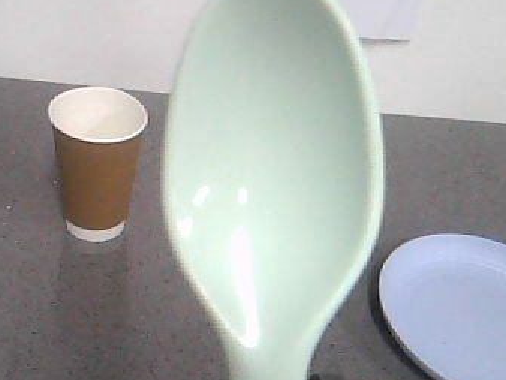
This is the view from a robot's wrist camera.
[request] Taking the mint-green spoon at [273, 168] as reference, does the plate at [485, 317] lie to the right or left of it in the picture?
[reply] right
[request] Which way does the plate at [485, 317] have to go in the picture to reach the mint-green spoon at [273, 168]? Up or down?
[reply] up
[request] Which way, closer to the camera or farther from it, must the cup at [101, 123] be carried to arrive at the mint-green spoon at [273, 168]?
[reply] closer
[request] Pretend the robot grabs the mint-green spoon at [273, 168] and brings it to the cup at [101, 123]. Does the gripper carry it left or right in the frame?
[reply] left
[request] At a 20 centimetres opening, is the cup at [101, 123] narrow enough for the gripper fingers?
[reply] yep
[request] When the cup at [101, 123] is moved to the plate at [485, 317], is the motion up or down in the image?
[reply] down
